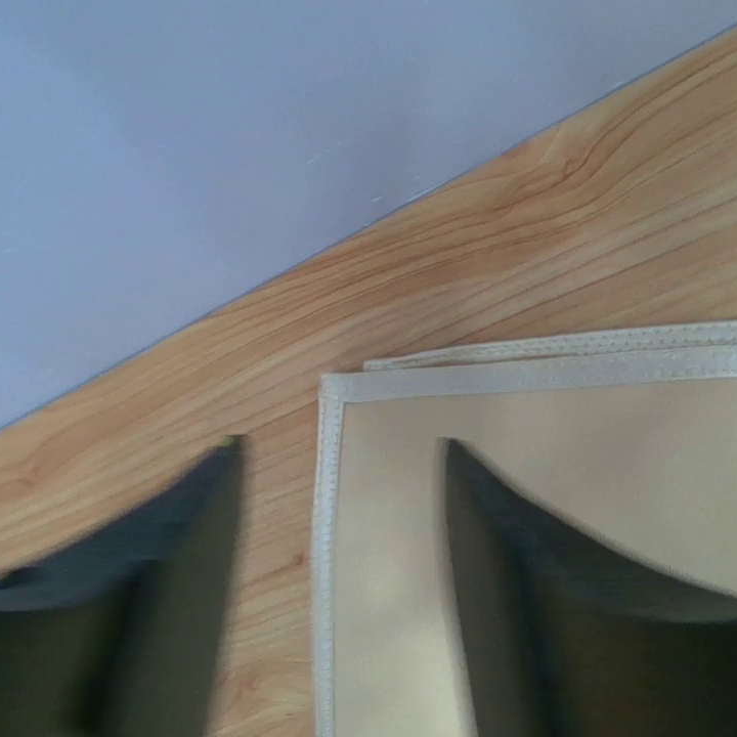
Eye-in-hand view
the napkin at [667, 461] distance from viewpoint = 0.172 m
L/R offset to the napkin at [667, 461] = right 0.084 m
